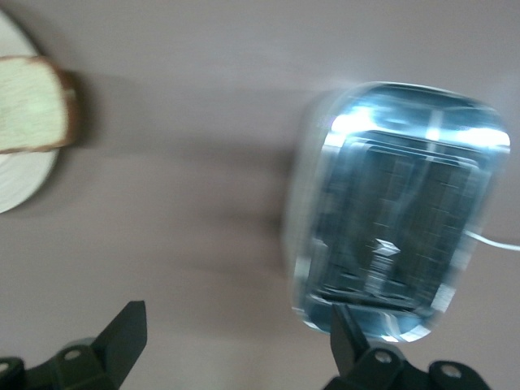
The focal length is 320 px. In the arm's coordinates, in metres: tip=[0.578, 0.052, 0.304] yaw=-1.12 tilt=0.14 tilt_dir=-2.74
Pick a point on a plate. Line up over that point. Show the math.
Plate: at (24, 170)
Spot straight below the gripper: (254, 184)
Offset right in the image ≈ -0.317 m
Offset up in the image ≈ 0.029 m
Image right, in the arm's axes = (cos(yaw), sin(yaw)) = (cos(-1.12), sin(-1.12)) = (0.436, -0.900)
Image up, in the arm's axes = (-sin(yaw), cos(yaw)) = (0.900, 0.436)
Move = offset right × image right + offset up × image up = -0.317 × (0.436, -0.900) + 0.029 × (0.900, 0.436) = (-0.112, 0.298) m
Target = tip + move = (0.578, 0.052) + (-0.112, 0.298) = (0.466, 0.350) m
Length of the move = √((-0.112)² + 0.298²) = 0.318 m
Already lined up (within 0.02 m)? 0.318 ≥ 0.02, so no
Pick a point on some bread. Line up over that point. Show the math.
Bread: at (38, 109)
Spot straight below the gripper: (254, 184)
Offset right in the image ≈ -0.259 m
Offset up in the image ≈ 0.109 m
Image right, in the arm's axes = (cos(yaw), sin(yaw)) = (cos(-1.12), sin(-1.12)) = (0.436, -0.900)
Image up, in the arm's axes = (-sin(yaw), cos(yaw)) = (0.900, 0.436)
Move = offset right × image right + offset up × image up = -0.259 × (0.436, -0.900) + 0.109 × (0.900, 0.436) = (-0.015, 0.281) m
Target = tip + move = (0.578, 0.052) + (-0.015, 0.281) = (0.563, 0.333) m
Length of the move = √((-0.015)² + 0.281²) = 0.281 m
Already lined up (within 0.02 m)? 0.281 ≥ 0.02, so no
